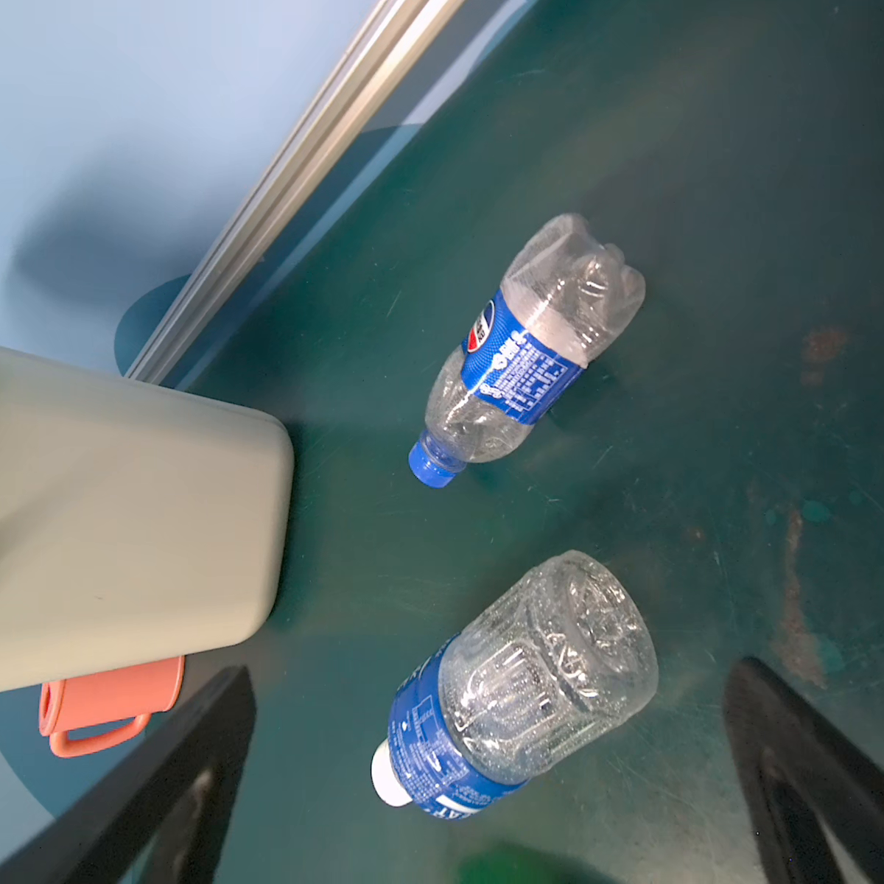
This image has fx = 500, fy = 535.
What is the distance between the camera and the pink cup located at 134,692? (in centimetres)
Approximately 55.7 centimetres.
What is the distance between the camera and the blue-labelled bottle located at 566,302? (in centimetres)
Approximately 22.1 centimetres.
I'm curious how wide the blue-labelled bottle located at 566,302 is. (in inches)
It measures about 2.1 inches.
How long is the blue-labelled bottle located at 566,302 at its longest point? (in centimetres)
My estimate is 15.5 centimetres.
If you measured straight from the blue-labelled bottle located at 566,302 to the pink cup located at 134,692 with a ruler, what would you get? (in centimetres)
I'd say 64.1 centimetres.
